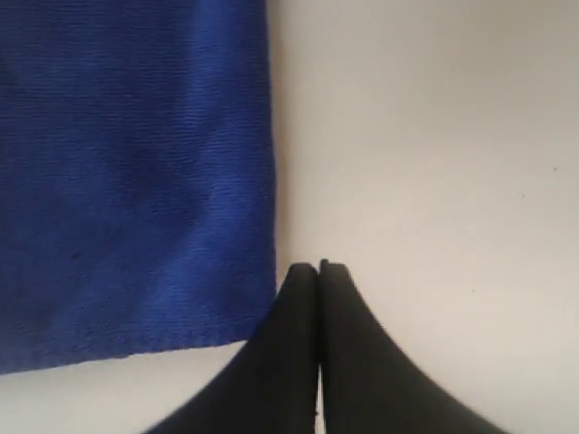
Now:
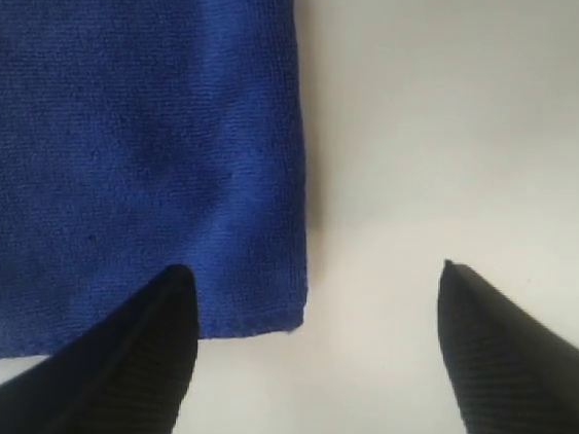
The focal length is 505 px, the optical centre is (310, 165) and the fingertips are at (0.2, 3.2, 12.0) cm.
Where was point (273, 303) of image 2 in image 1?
[245, 312]
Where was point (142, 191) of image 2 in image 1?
[127, 211]
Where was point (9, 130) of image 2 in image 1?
[8, 154]
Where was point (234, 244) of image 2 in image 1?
[210, 258]
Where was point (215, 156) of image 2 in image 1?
[195, 179]
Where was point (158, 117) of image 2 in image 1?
[146, 144]
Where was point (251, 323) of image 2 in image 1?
[225, 332]
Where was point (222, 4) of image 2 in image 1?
[208, 47]
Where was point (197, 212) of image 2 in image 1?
[177, 230]
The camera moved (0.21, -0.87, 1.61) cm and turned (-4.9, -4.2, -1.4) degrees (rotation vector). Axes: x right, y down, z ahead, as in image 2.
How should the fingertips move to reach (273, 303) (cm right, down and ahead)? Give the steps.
In image 1: (245, 312)
Lens distortion: small
Corrected for the turn = (245, 312) rotated by (4.9, 4.2, 1.4) degrees = (280, 264)
Parallax in y = 264 - 303 = -39 px
Pixels from centre = 264 - 165 = 99 px
Depth = (focal length × move down - pixels from centre × move ahead) / parallax = (505 × (-0.87) - 99 × 1.61) / (-39) = (-439.35 - 159.39) / (-39) = -598.74 / (-39) = 15.4 cm
Right of the camera = (x - centre x) × depth / focal length = (273 - 310) × 15.4 / 505 = -1.1 cm
Down from the camera = (y - centre y) × depth / focal length = (303 - 165) × 15.4 / 505 = 4.2 cm
Offset = (right, down, depth) - fingertips = (-1.1, 4.2, 15.4) - (0.2, 3.2, 12.0) = (-1.3, 1.0, 3.4) cm
Between the fingers? no
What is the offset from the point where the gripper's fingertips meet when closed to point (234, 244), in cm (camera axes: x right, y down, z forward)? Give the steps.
In image 1: (210, 258)
Lens distortion: small
Corrected for the turn = (210, 258) rotated by (4.9, 4.2, 1.4) degrees = (247, 211)
Parallax in y = 211 - 244 = -33 px
Pixels from centre = 211 - 165 = 46 px
Depth = (focal length × move down - pixels from centre × move ahead) / parallax = (505 × (-0.87) - 46 × 1.61) / (-33) = (-439.35 - 74.06) / (-33) = -513.41 / (-33) = 15.6 cm
Right of the camera = (x - centre x) × depth / focal length = (234 - 310) × 15.6 / 505 = -2.3 cm
Down from the camera = (y - centre y) × depth / focal length = (244 - 165) × 15.6 / 505 = 2.4 cm
Offset = (right, down, depth) - fingertips = (-2.3, 2.4, 15.6) - (0.2, 3.2, 12.0) = (-2.5, -0.8, 3.6) cm
Between the fingers? no
